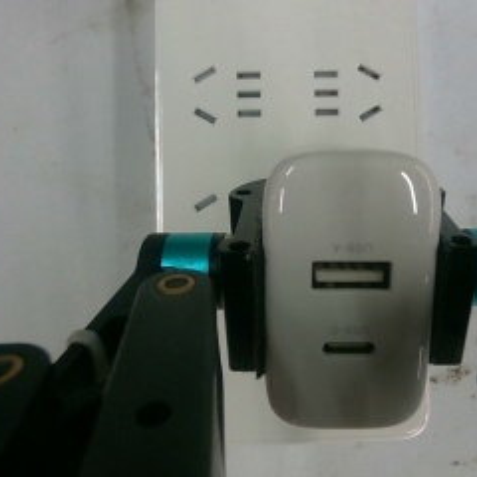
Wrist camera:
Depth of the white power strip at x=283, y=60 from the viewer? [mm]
142 millimetres
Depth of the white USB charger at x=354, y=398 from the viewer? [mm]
89 millimetres
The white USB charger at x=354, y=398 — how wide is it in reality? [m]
0.032 metres
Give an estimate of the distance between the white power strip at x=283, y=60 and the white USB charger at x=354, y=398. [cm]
10.7 centimetres
